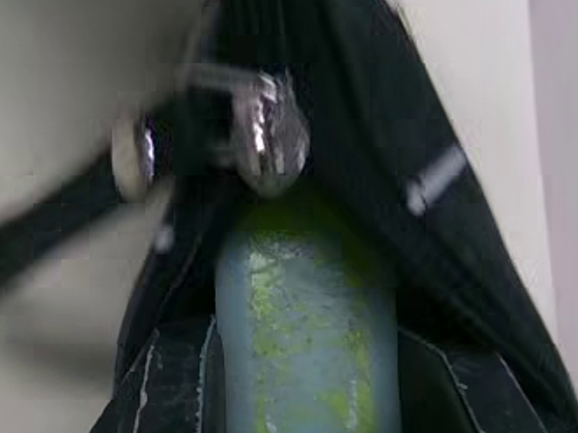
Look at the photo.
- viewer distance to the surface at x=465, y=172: 9.2 centimetres
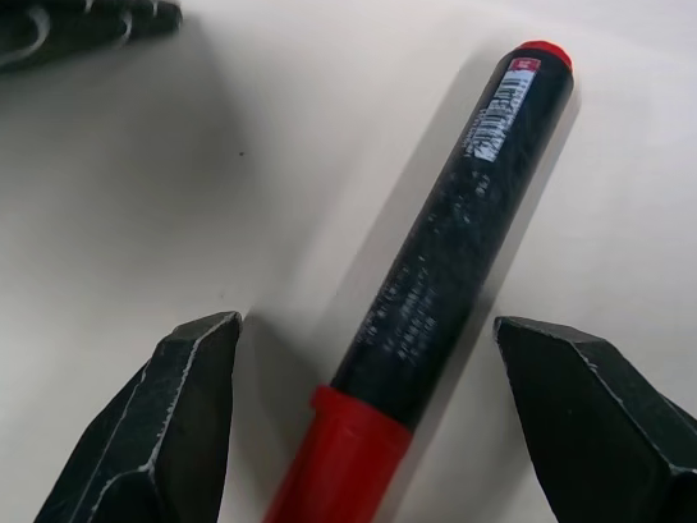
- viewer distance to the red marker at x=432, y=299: 9.5 centimetres
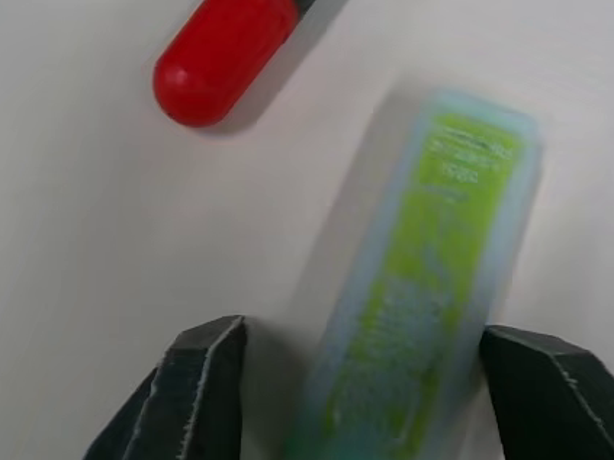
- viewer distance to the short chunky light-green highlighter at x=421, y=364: 9.5 centimetres
